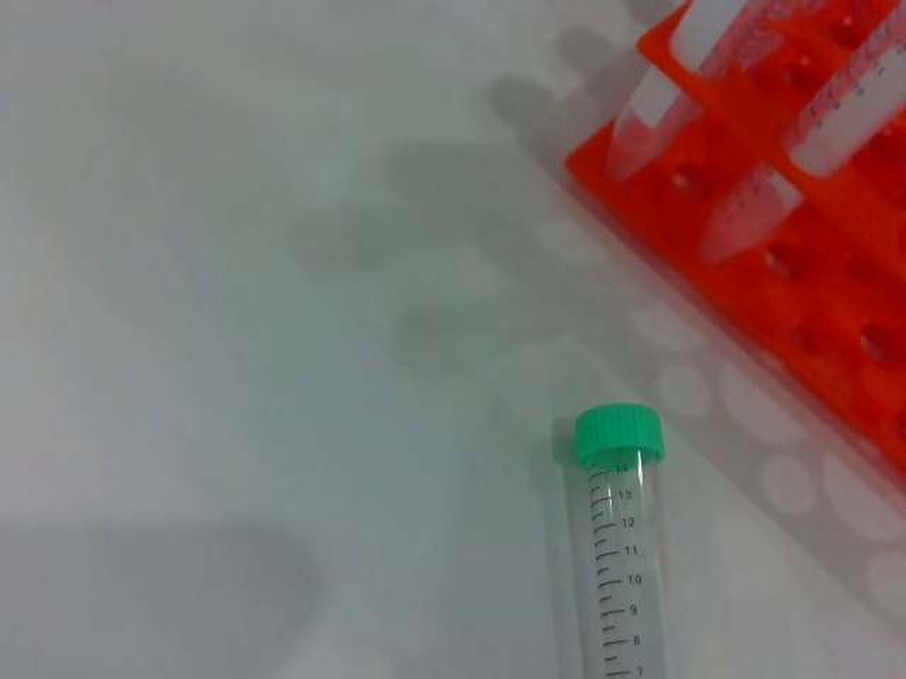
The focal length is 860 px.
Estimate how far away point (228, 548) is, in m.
0.180
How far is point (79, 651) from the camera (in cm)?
16.4
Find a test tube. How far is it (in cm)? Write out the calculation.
Position in the image: (612, 480)
Edge pixels: (572, 545), (660, 540)
Span in pixels = √((660 - 572)² + (545 - 540)²) = 88 px
Real span ≈ 2.0 cm
Distance from the camera = focal length · real span / span in pixels = 860 · 2.0 / 88 = 19.5 cm
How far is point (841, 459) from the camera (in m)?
0.236
